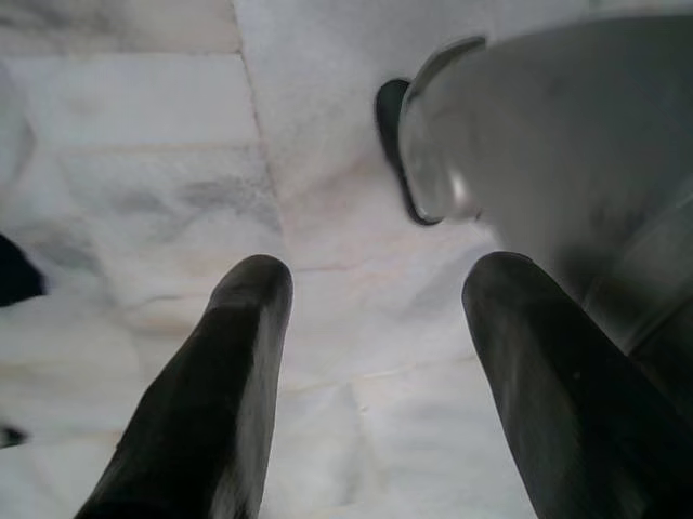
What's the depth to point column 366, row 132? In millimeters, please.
Around 562 millimeters
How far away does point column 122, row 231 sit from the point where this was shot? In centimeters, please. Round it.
Around 62 centimeters
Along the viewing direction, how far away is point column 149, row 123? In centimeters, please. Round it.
Around 57 centimeters
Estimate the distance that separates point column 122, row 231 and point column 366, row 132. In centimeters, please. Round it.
Around 37 centimeters
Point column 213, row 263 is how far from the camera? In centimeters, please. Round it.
Around 62 centimeters
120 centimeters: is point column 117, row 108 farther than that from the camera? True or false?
False
